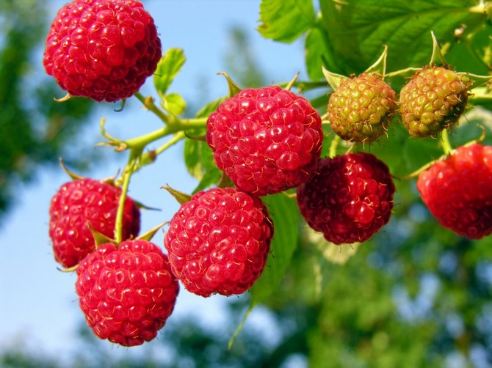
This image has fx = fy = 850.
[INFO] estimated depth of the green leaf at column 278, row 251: 8 inches
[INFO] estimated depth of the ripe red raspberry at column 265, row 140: 6 inches
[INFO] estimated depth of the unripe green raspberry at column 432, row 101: 5 inches
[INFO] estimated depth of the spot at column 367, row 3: 7 inches
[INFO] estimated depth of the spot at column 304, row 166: 6 inches
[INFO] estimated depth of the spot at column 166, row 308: 6 inches
